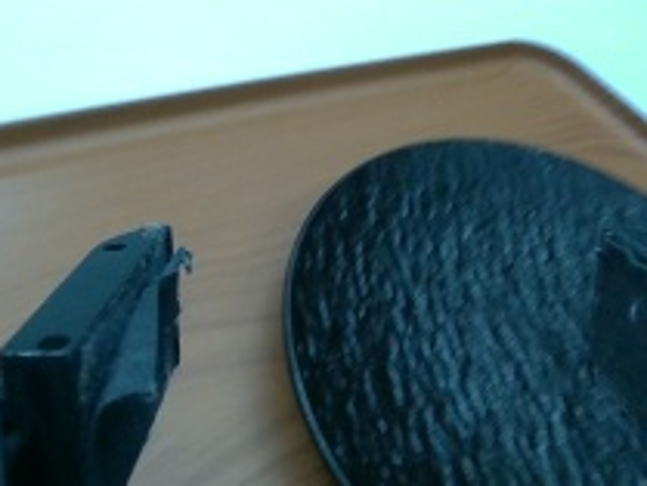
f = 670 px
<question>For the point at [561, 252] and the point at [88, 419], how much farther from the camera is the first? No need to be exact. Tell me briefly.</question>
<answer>Roughly 208 mm.</answer>
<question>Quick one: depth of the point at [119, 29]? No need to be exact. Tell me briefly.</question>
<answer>341 mm.</answer>
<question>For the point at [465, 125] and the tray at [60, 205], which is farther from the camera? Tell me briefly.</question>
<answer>That would be the point at [465, 125].</answer>
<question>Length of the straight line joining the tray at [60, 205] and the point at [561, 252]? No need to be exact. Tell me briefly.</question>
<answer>Straight line: 201 mm.</answer>
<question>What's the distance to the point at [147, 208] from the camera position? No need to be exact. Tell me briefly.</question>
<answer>It's 263 mm away.</answer>
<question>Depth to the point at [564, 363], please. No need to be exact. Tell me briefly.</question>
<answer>Looks like 246 mm.</answer>
